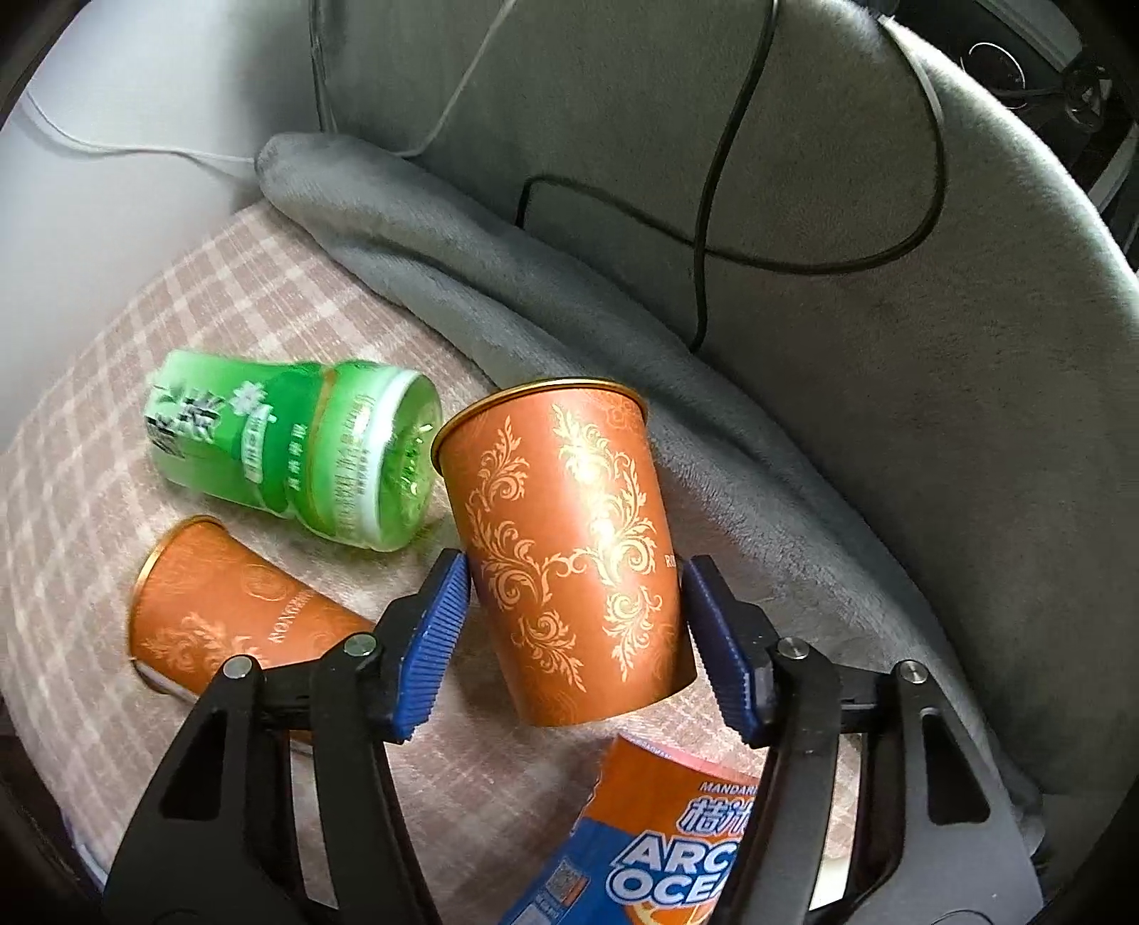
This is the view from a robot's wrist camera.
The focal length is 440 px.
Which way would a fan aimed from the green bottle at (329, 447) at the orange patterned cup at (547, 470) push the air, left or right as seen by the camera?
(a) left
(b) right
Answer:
(b) right
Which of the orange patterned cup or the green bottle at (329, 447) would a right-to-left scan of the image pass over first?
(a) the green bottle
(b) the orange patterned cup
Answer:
(b) the orange patterned cup
